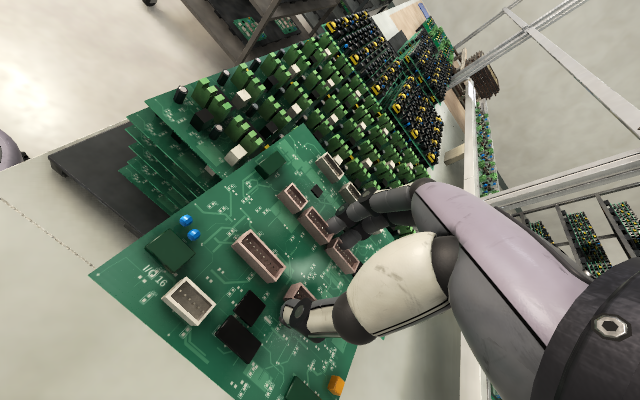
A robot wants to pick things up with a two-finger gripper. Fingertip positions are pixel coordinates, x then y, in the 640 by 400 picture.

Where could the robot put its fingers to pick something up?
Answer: [[228, 179], [298, 154]]

